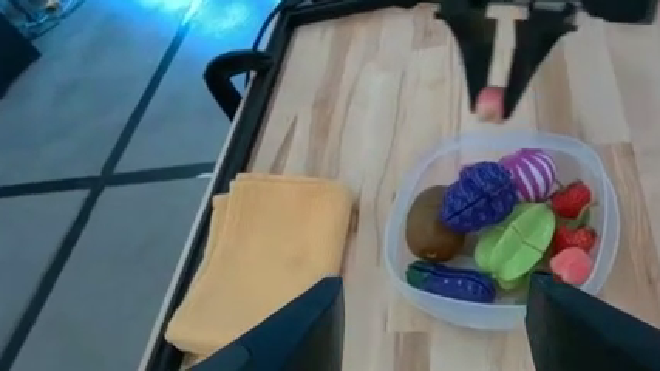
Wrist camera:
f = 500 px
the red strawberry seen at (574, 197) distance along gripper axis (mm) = 278
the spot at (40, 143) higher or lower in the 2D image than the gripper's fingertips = higher
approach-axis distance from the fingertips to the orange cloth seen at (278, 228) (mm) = 340
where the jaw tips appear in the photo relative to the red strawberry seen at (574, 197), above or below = below
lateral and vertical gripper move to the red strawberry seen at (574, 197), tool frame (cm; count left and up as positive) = -13.8, -7.0
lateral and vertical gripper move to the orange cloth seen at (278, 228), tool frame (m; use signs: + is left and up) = +0.111, -0.122
